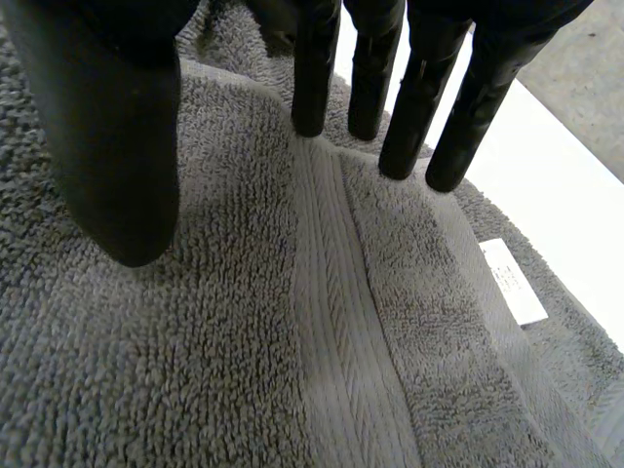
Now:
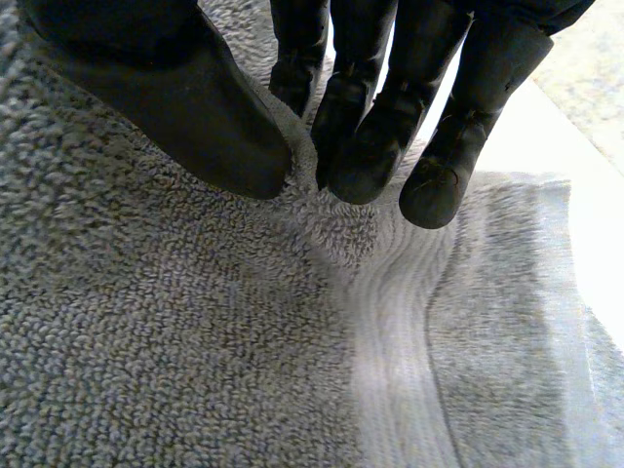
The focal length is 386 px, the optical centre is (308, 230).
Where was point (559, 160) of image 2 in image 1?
[511, 120]
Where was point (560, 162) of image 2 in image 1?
[512, 122]
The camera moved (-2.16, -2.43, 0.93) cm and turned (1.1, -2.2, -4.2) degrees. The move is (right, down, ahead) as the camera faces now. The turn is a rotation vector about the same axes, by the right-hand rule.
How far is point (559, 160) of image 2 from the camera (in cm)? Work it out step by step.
In image 1: (511, 120)
Lens distortion: small
With the camera's turn undone = (511, 120) rotated by (-1.1, 2.2, 4.2) degrees = (537, 142)
Parallax in x = 537 − 559 = -22 px
Pixels from centre = 537 − 308 = 229 px
Depth = (focal length × move right − pixels from centre × move ahead) / parallax = (386 × (-2.16) − 229 × 0.93) / (-22) = (-833.76 − 212.97) / (-22) = -1046.73 / (-22) = 47.6 cm
